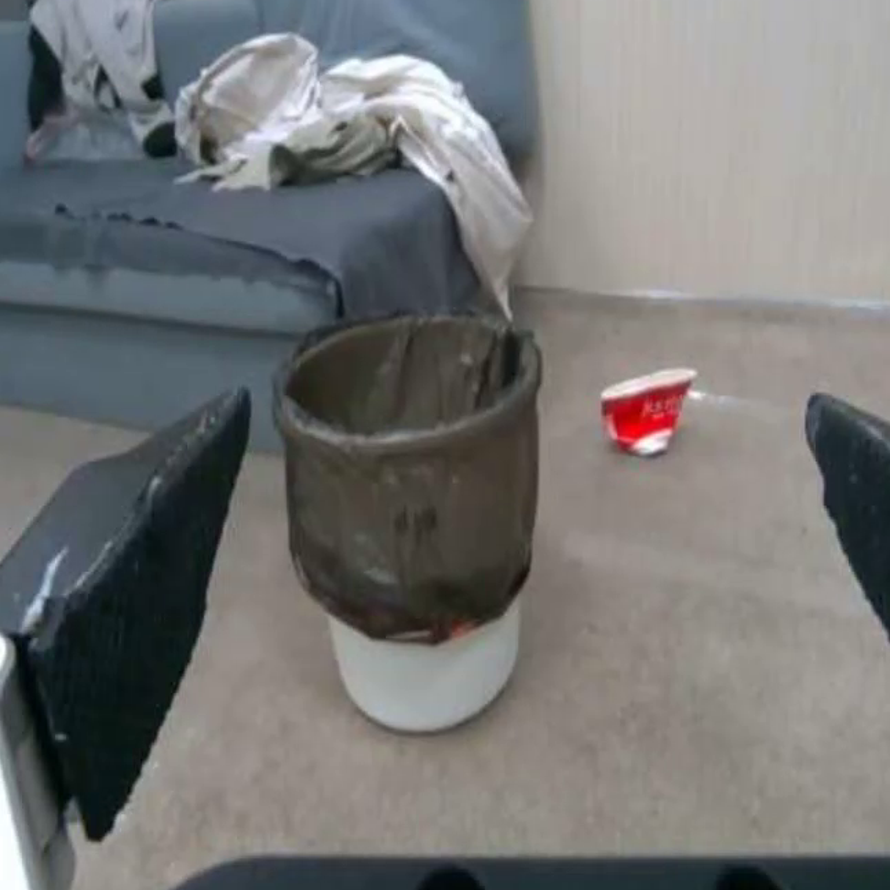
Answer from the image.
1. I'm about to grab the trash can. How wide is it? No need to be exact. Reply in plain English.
Side to side, the width of the trash can is about 220 mm.
